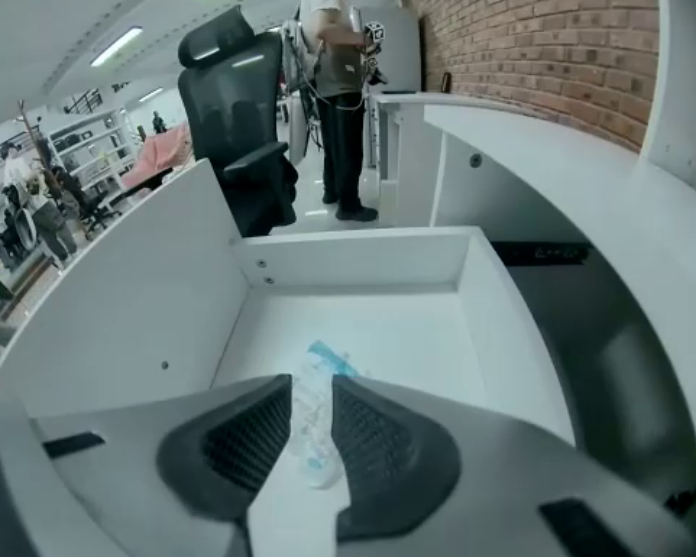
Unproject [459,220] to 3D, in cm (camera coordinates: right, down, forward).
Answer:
(13.0, -6.4, 23.9)

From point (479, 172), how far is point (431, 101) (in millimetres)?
596

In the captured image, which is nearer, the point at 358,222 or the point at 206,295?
the point at 206,295

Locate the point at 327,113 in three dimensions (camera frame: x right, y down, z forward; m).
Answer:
(-0.087, -0.955, 1.066)

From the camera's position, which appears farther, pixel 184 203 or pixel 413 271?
pixel 413 271

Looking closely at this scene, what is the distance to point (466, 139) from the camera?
12.2cm

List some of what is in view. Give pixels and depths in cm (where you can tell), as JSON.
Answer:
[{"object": "person", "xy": [336, 65]}, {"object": "open drawer", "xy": [350, 259], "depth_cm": 25.2}]

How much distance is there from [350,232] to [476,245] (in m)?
0.138

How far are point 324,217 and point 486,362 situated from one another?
57.91 inches

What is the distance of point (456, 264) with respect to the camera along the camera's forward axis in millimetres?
250

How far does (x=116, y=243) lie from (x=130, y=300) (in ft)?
0.141

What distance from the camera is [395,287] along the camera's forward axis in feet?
0.895

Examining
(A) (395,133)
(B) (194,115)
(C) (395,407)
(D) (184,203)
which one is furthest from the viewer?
(A) (395,133)

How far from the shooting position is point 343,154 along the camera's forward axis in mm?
1165

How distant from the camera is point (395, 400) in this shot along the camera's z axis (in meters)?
0.090

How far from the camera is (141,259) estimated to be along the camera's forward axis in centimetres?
11.9

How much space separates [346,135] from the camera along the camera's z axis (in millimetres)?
1088

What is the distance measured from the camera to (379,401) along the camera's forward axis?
0.294 feet
